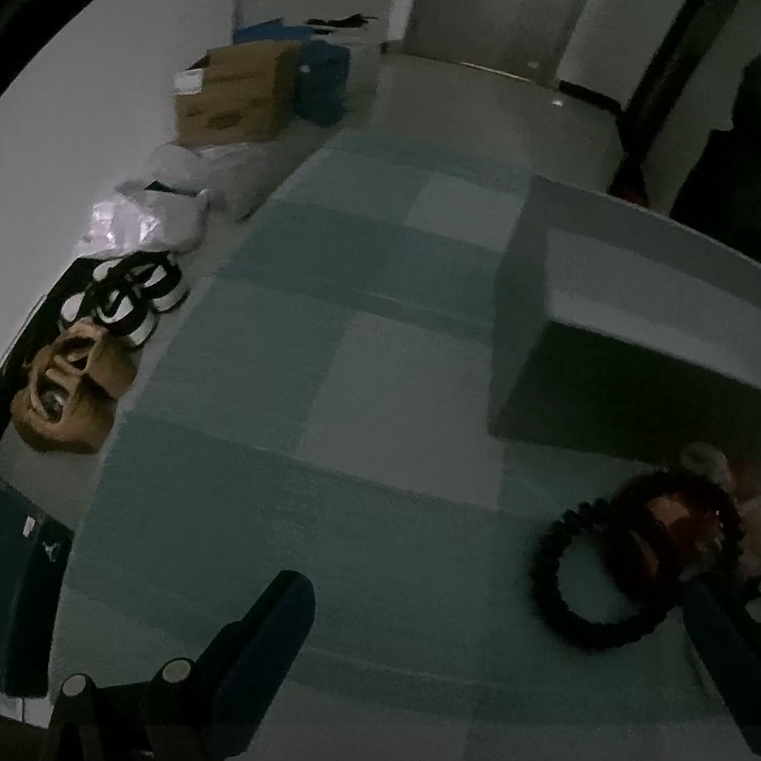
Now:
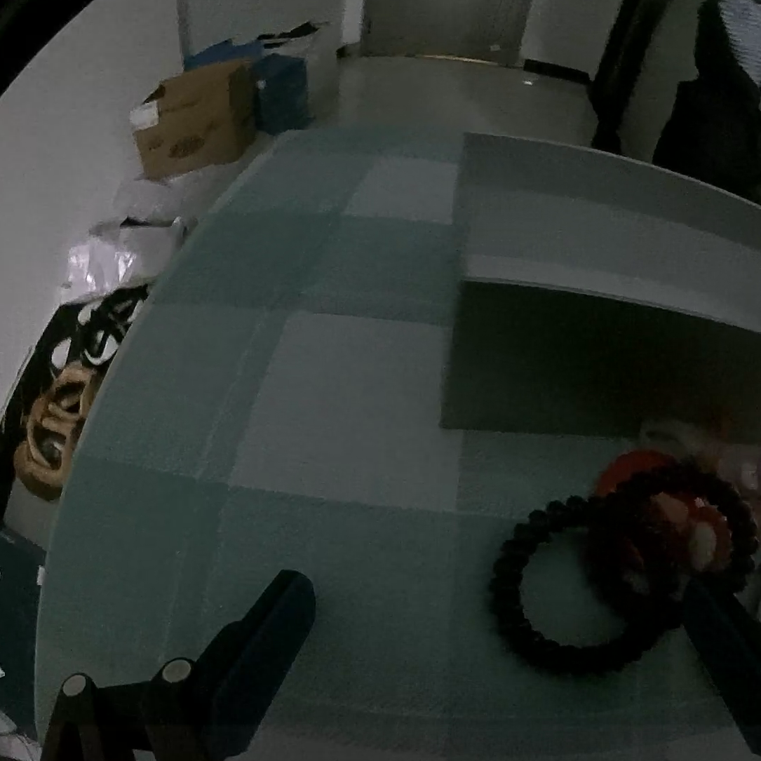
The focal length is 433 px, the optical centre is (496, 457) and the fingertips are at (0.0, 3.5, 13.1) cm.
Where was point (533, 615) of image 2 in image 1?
[568, 598]
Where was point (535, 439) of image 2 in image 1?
[567, 452]
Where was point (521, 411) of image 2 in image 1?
[560, 428]
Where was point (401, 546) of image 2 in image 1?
[449, 532]
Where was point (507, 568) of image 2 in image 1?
[545, 558]
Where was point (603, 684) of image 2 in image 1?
[613, 666]
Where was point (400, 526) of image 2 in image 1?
[448, 514]
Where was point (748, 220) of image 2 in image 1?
out of view
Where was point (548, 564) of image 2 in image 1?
[576, 558]
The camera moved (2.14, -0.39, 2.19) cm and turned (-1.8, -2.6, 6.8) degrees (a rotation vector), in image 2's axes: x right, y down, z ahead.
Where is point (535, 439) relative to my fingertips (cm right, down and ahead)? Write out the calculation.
Match in image 1: (567, 452)
Lens distortion: small
With the camera's turn undone = (567, 452) rotated by (1.8, 2.6, -6.8) degrees = (585, 429)
Parallax in x = 585 - 535 = 50 px
Pixels from centre = 585 - 496 = 89 px
Depth = (focal length * move right - pixels from centre * move ahead) / parallax = (433 * 2.14 - 89 * 2.19) / 50 = (926.62 - 194.91) / 50 = 731.71 / 50 = 14.6 cm
Right of the camera = (x - centre x) * depth / focal length = (535 - 496) * 14.6 / 433 = 1.3 cm
Down from the camera = (y - centre y) * depth / focal length = (439 - 457) * 14.6 / 433 = -0.6 cm
Offset = (right, down, depth) - fingertips = (1.3, -0.6, 14.6) - (0.0, 3.5, 13.1) = (1.3, -4.1, 1.5) cm
Is that point where the fingertips would close? no
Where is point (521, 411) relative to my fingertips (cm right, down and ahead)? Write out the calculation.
Match in image 1: (560, 428)
Lens distortion: small
With the camera's turn undone = (560, 428) rotated by (1.8, 2.6, -6.8) degrees = (576, 405)
Parallax in x = 576 - 521 = 55 px
Pixels from centre = 576 - 496 = 80 px
Depth = (focal length * move right - pixels from centre * move ahead) / parallax = (433 * 2.14 - 80 * 2.19) / 55 = (926.62 - 175.2) / 55 = 751.42 / 55 = 13.7 cm
Right of the camera = (x - centre x) * depth / focal length = (521 - 496) * 13.7 / 433 = 0.8 cm
Down from the camera = (y - centre y) * depth / focal length = (411 - 457) * 13.7 / 433 = -1.5 cm
Offset = (right, down, depth) - fingertips = (0.8, -1.5, 13.7) - (0.0, 3.5, 13.1) = (0.8, -5.0, 0.6) cm
Is that point where the fingertips would close? no
